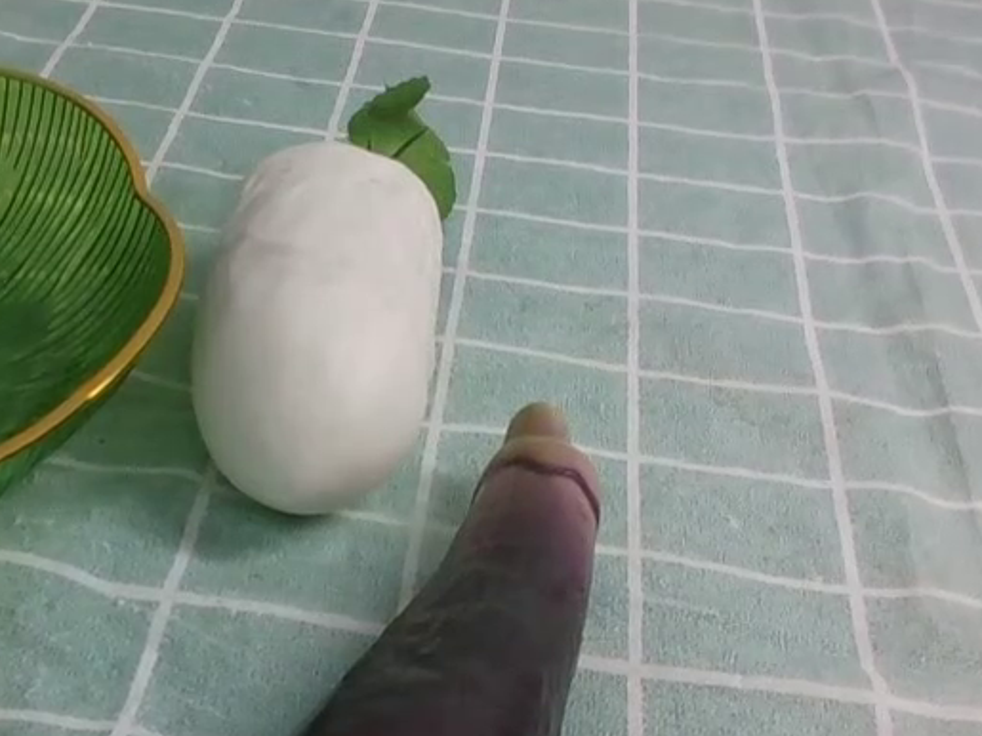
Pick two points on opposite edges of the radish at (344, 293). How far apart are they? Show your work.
Physical span ≈ 5.0 cm
Endpoints: (208, 278), (437, 304)
Span in the image = √((437 − 208)² + (304 − 278)²) = 230 px
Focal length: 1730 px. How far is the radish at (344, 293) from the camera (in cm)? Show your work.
Distance from the camera = focal length × physical span ÷ span in the image = 1730 × 5.0 ÷ 230 = 37.6 cm
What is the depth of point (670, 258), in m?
0.496
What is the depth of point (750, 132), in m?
0.573
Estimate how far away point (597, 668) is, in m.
0.349
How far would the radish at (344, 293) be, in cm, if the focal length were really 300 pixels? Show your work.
Distance from the camera = focal length × physical span ÷ span in the image = 300 × 5.0 ÷ 230 = 6.5 cm
